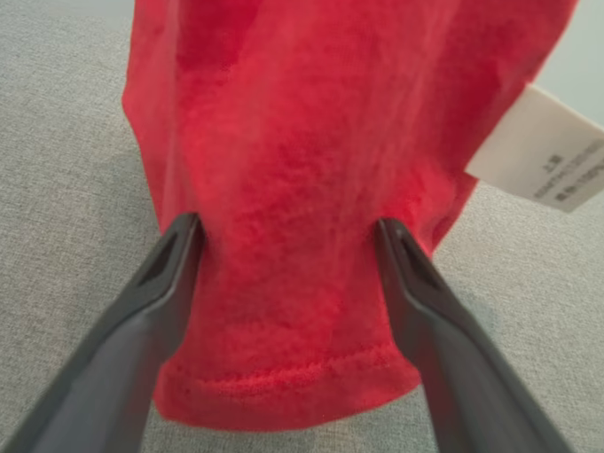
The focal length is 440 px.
Query: From the camera, how far is the surface at (502,337) (cm)? Round it.
Result: 26 cm, roughly.
Query: I need to know if the surface at (113,51) is closer than 70 cm to the camera. (yes/no)
Result: yes
Query: Do you think the surface at (24,310) or the surface at (500,307) is closer to the camera?
Result: The surface at (24,310) is closest.
Query: Farther one, the surface at (527,264) or the surface at (567,375)?
Result: The surface at (527,264) sits farther back.
Query: How far do you reckon the surface at (502,337) is from the surface at (527,264) (cm)? Round it.
Result: About 9 cm.
Query: Looking at this photo, what's the depth of the surface at (499,318) (cm)? Round it.
Result: That's 27 cm.
Query: Distance of the surface at (567,375) relative to the surface at (500,307) (cm)? Round it.
Result: approx 5 cm
